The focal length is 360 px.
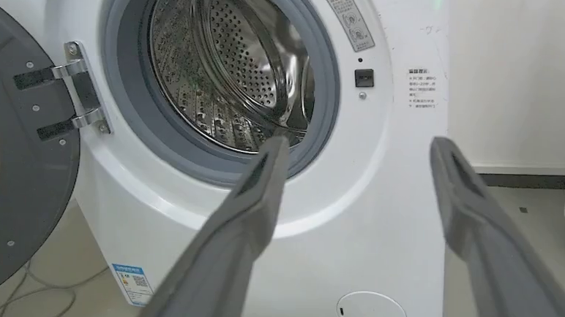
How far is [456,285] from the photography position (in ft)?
2.258

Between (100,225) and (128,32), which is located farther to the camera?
(100,225)

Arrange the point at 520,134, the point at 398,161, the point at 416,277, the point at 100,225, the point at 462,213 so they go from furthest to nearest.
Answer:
the point at 520,134
the point at 100,225
the point at 416,277
the point at 398,161
the point at 462,213

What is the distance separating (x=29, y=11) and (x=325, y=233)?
498 millimetres

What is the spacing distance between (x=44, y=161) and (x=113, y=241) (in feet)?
0.708

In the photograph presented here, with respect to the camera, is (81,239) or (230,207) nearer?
(230,207)

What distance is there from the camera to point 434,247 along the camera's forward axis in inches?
18.65

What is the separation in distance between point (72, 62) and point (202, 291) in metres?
0.566

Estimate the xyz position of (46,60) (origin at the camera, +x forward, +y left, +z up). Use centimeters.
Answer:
(51.7, 30.3, 12.9)

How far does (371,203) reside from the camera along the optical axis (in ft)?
1.554

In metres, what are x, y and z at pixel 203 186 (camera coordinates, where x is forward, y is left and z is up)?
(0.587, 0.116, -0.041)

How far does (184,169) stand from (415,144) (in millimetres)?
350

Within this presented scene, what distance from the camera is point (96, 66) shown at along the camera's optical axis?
1.800ft

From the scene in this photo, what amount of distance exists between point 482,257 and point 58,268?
1.143 m

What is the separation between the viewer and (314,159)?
1.632 ft

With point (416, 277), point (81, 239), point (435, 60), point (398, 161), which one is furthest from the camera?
point (81, 239)

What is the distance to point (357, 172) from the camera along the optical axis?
47.6cm

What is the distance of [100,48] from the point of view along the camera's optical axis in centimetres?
53.1

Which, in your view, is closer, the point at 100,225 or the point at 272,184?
the point at 272,184

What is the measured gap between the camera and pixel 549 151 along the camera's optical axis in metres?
0.812

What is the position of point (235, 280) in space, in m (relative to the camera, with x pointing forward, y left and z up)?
(0.077, 0.009, -0.024)

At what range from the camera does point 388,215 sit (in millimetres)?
474
